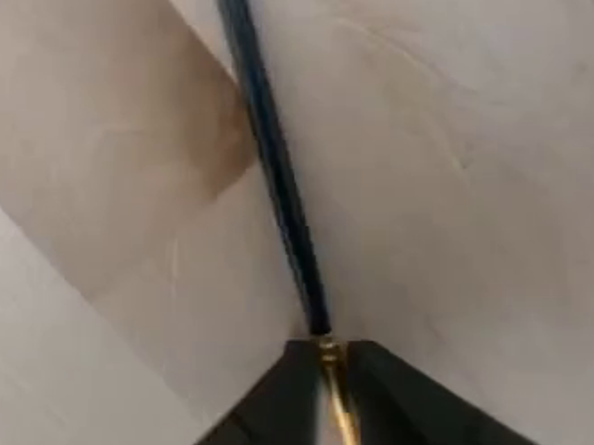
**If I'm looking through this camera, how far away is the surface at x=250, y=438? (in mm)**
66

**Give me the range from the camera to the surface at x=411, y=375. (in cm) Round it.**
9

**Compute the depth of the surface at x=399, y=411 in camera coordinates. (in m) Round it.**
0.08

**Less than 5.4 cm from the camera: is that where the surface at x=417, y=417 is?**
No.

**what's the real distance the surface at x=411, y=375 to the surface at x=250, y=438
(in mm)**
31

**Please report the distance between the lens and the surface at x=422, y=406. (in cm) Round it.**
8

